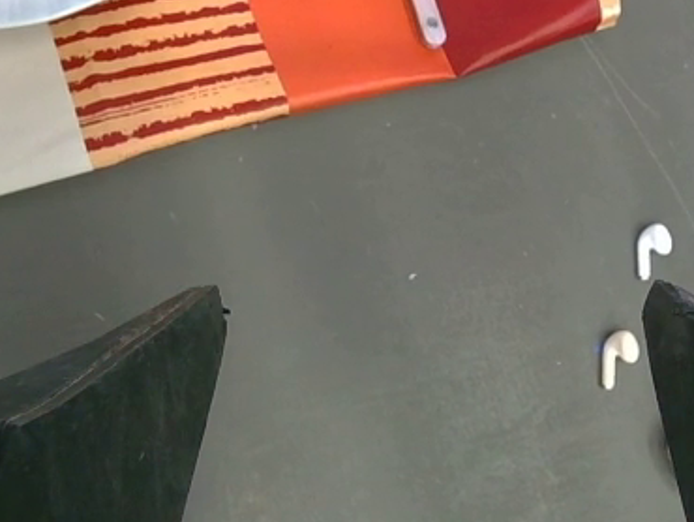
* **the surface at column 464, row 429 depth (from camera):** 0.362 m
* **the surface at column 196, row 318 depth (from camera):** 0.139 m
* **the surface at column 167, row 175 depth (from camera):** 0.348 m
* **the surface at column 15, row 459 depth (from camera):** 0.083 m
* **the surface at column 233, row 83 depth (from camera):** 0.350 m
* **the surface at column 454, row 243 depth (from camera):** 0.373 m
